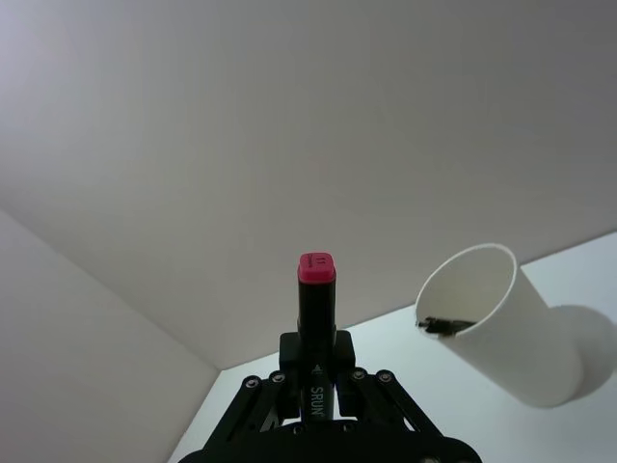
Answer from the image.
- Need to know if the point at (x=89, y=310) is further from the camera than the point at (x=197, y=71). Return a boolean.
- true
- Estimate depth: the cap located at (x=317, y=269).
- The z-distance from the camera to the cap located at (x=317, y=269) is 0.143 metres.
- Let me know the depth of the point at (x=84, y=320).
- From where the picture was taken, the point at (x=84, y=320) is about 0.753 metres away.
- Distance, the point at (x=84, y=320) to the cap located at (x=317, y=269)?
- The segment joining the point at (x=84, y=320) and the cap located at (x=317, y=269) has a length of 0.774 metres.
- Find the depth of the point at (x=535, y=270).
- The point at (x=535, y=270) is at a depth of 0.396 metres.
- From where this photo was taken, how far away is the point at (x=434, y=352)?
- From the viewpoint of this photo, the point at (x=434, y=352) is 0.427 metres away.
